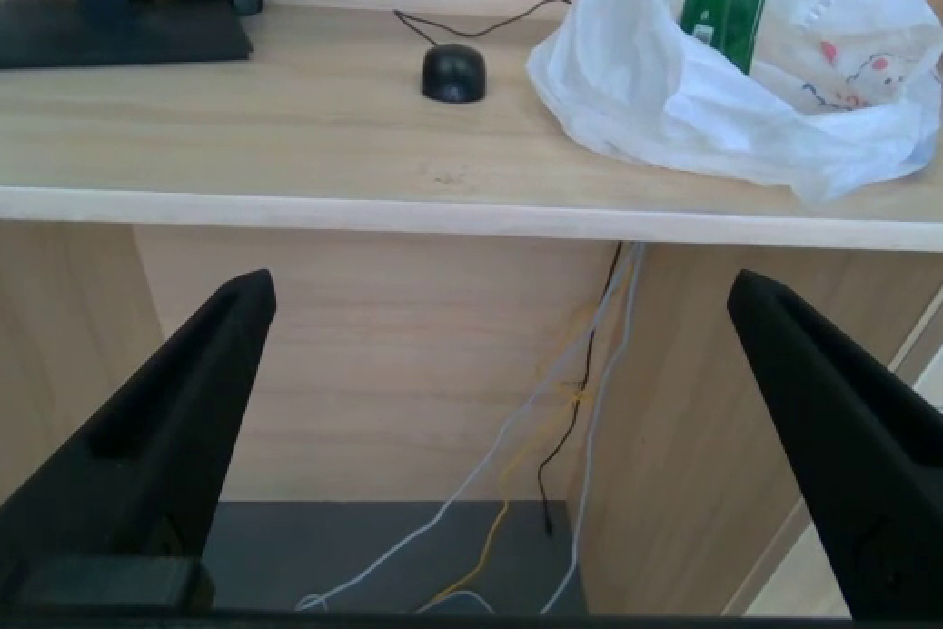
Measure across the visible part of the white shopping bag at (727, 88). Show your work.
Real size ~ 27.2 cm
Opposite edges: (536, 88), (940, 88)
Size in the image = 940 - 536 = 404 px
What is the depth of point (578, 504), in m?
1.11
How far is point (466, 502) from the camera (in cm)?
117.0
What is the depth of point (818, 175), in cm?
30.9
